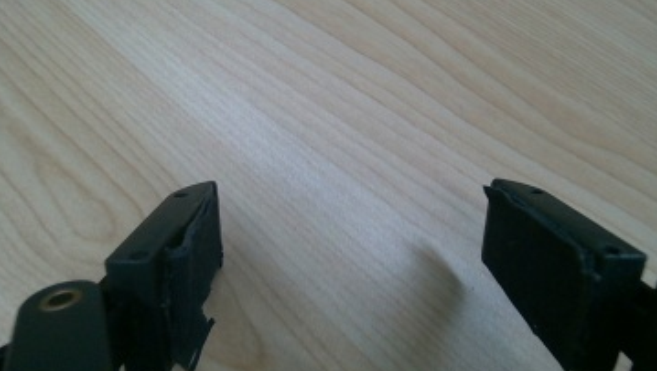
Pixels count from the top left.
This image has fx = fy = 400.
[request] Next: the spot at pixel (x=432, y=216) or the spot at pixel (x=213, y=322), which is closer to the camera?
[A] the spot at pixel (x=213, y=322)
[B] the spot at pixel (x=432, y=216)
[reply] [A]
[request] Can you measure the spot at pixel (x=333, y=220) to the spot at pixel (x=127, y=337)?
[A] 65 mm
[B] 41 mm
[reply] [A]
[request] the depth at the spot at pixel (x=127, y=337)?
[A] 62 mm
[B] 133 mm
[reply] [A]
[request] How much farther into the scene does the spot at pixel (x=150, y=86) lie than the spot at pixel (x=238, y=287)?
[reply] 21 mm
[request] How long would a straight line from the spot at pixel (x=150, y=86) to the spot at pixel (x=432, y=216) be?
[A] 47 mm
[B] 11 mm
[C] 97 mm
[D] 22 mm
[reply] [C]
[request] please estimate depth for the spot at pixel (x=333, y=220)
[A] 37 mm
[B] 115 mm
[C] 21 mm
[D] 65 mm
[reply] [B]
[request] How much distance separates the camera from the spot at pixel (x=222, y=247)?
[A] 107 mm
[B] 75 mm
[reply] [A]
